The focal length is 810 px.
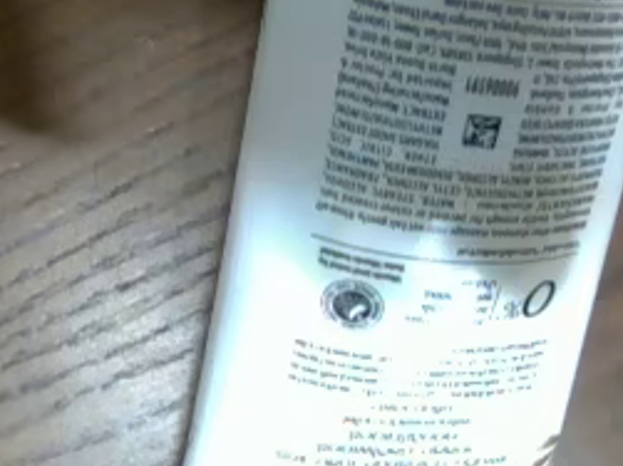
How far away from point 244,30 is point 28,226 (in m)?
0.050

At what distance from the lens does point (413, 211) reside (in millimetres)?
109

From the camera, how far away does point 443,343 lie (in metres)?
0.118

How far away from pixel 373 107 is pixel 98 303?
67 millimetres

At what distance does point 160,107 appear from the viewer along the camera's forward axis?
0.132 m

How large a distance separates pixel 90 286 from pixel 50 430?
31mm

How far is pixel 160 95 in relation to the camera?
0.131m

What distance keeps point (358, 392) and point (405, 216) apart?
0.029 m

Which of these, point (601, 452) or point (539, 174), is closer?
point (539, 174)

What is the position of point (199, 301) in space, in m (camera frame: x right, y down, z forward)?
(-0.020, 0.012, 0.146)

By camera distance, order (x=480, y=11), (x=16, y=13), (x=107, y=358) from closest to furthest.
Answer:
1. (x=480, y=11)
2. (x=16, y=13)
3. (x=107, y=358)

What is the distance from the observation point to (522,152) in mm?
107

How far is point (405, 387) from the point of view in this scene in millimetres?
121

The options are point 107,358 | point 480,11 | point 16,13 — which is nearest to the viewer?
point 480,11

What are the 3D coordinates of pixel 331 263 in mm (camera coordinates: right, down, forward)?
(3, 4, 113)

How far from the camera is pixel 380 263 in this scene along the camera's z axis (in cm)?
11.2

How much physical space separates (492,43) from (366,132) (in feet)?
0.064

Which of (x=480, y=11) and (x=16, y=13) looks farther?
(x=16, y=13)

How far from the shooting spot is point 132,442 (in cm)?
15.6

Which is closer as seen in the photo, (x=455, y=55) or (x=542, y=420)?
(x=455, y=55)

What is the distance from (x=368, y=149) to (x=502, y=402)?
0.153 ft

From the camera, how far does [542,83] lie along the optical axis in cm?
10.3

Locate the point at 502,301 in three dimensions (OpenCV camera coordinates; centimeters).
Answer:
(2.7, 1.0, 11.6)
